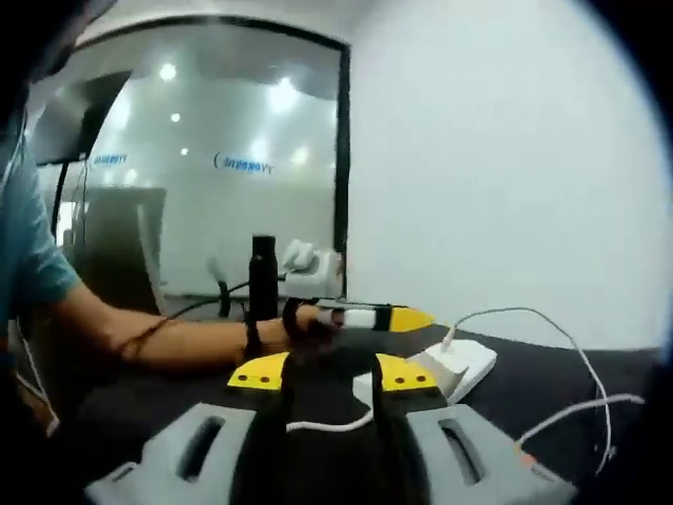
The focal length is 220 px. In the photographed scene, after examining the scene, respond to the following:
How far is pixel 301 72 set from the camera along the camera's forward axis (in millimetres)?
893

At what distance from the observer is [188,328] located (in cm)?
23.6

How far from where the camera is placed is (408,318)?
24.0 cm

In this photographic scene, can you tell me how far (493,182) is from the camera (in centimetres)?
40.0

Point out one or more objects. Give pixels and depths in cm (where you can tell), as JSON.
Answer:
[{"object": "white charger", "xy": [447, 360], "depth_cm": 16.4}, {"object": "charging cable", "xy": [571, 339]}, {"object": "power strip", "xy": [468, 368]}]

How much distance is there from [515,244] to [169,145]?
1.172m

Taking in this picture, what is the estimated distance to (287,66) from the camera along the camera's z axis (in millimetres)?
855

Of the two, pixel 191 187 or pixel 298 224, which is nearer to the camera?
pixel 191 187

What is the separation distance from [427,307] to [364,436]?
49.0 cm

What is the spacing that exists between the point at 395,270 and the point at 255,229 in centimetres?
55.3

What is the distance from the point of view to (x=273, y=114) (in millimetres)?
845

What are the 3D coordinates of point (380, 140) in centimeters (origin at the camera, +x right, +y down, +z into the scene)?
(17.5, -42.9, 78.4)

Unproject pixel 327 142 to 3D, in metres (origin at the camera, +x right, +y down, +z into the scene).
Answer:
(-0.037, -0.515, 0.977)

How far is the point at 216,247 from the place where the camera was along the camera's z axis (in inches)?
30.40

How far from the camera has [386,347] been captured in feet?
1.290

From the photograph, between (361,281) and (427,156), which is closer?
(427,156)

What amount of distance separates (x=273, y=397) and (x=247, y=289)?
2.713 feet

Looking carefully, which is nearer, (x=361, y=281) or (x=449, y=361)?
(x=449, y=361)
